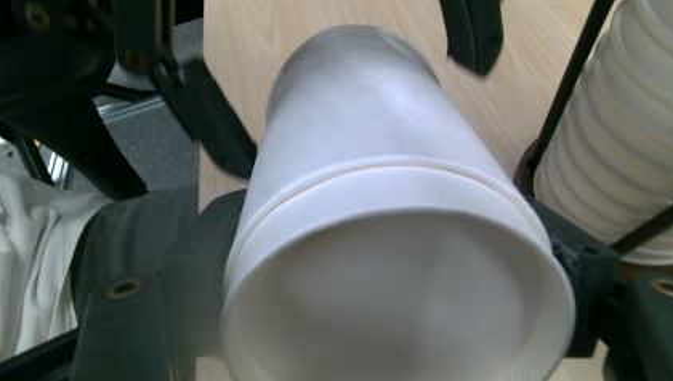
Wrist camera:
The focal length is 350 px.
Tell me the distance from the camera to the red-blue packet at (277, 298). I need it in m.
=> No red-blue packet in this image.
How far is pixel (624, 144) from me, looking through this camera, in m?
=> 0.132
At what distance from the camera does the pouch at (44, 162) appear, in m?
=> Can't see any pouch.
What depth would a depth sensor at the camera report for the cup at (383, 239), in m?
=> 0.061
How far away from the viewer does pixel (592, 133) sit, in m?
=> 0.146
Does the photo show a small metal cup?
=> No.
